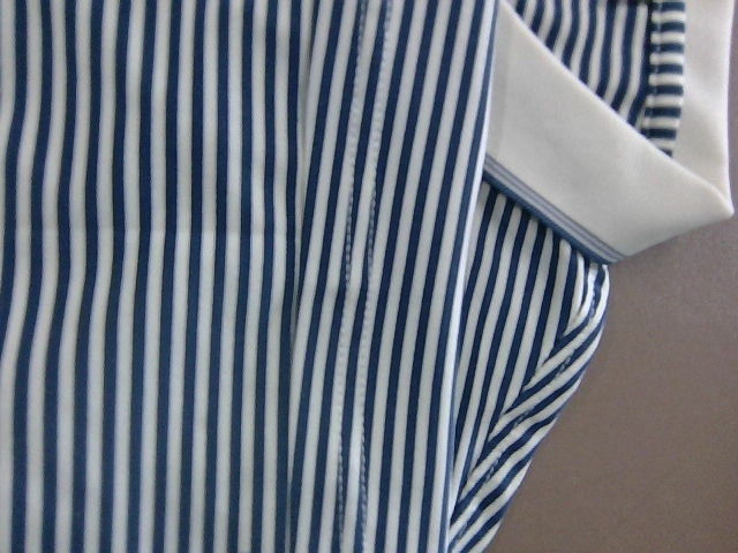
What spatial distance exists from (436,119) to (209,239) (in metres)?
0.069

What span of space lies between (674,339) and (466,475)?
0.086m

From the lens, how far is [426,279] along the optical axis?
148mm

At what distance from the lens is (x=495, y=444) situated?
16.6 centimetres

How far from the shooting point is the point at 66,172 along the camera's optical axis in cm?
13.2

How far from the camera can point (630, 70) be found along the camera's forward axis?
165 millimetres

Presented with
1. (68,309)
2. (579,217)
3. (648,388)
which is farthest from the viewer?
(648,388)

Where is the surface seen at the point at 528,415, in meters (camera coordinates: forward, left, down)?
(0.168, -0.050, 0.044)

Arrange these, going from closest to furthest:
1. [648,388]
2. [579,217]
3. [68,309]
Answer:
[68,309], [579,217], [648,388]

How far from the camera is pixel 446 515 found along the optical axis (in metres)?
0.154

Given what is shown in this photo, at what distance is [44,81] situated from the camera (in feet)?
0.428

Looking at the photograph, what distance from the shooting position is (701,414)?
18.7cm

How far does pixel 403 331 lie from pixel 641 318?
0.286ft

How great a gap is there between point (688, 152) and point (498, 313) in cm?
7.8

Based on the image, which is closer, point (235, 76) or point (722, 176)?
point (235, 76)

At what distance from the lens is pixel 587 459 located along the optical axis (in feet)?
0.579

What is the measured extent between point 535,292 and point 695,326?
6.6cm

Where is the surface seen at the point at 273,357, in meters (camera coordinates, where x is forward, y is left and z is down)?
(0.147, 0.027, 0.023)

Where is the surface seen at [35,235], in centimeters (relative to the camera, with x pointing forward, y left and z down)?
(13.2, 8.3, -1.0)

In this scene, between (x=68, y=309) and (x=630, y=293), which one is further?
(x=630, y=293)

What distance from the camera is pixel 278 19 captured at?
0.461ft

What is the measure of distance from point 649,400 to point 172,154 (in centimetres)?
16.9

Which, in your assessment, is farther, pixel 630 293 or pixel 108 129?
pixel 630 293
